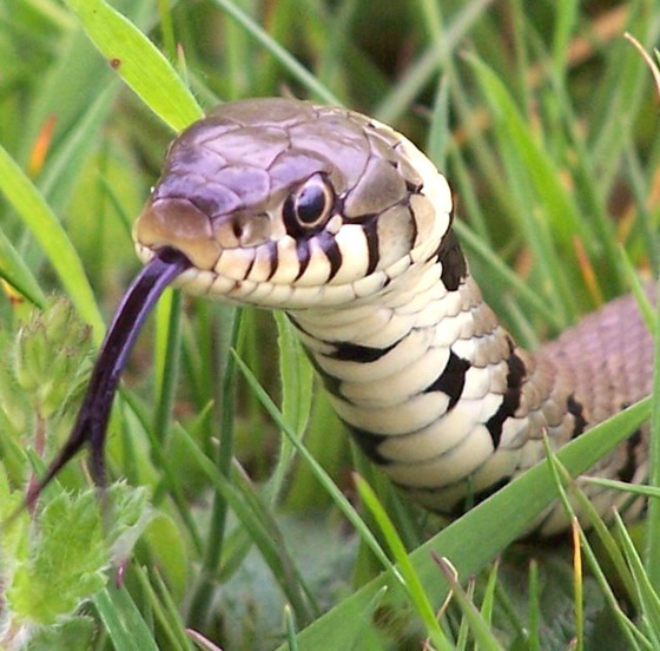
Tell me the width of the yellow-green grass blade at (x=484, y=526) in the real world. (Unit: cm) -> 0.4 centimeters
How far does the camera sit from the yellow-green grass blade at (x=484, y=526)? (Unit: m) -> 0.174 meters
